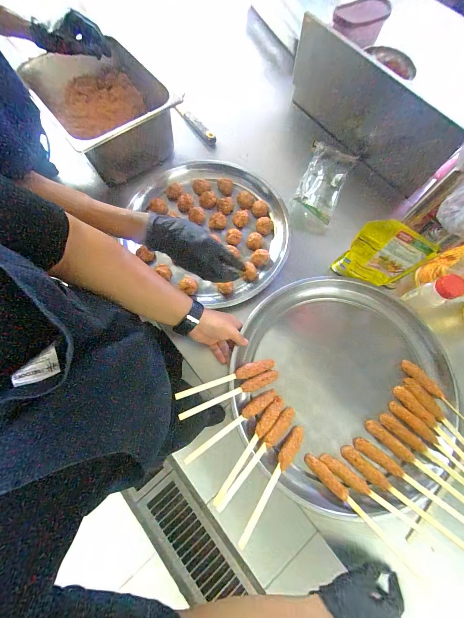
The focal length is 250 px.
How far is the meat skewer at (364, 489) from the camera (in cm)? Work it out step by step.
Edge pixels: (323, 454), (432, 541)
Real size ≈ 24.3 cm
Size in the image = √((432 − 323)² + (541 − 454)²) = 139 px
Depth = focal length × real size / size in the image = 250 × 24.3 / 139 = 43.7 cm
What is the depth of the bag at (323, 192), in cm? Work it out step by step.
Edge pixels: (336, 148), (303, 229)
Real size ≈ 22.5 cm
Size in the image = √((336 − 303)² + (229 − 148)²) = 87 px
Depth = focal length × real size / size in the image = 250 × 22.5 / 87 = 64.7 cm
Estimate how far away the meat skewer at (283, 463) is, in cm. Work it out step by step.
Edge pixels: (301, 427), (238, 546)
Real size ≈ 22.8 cm
Size in the image = √((301 − 238)² + (546 − 427)²) = 135 px
Depth = focal length × real size / size in the image = 250 × 22.8 / 135 = 42.2 cm
